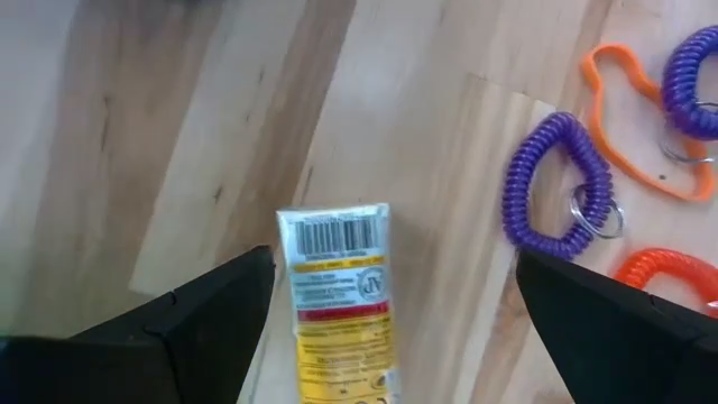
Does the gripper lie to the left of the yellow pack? No.
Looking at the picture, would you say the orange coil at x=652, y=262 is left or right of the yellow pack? Right.
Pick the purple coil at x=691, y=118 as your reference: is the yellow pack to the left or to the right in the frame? Left.
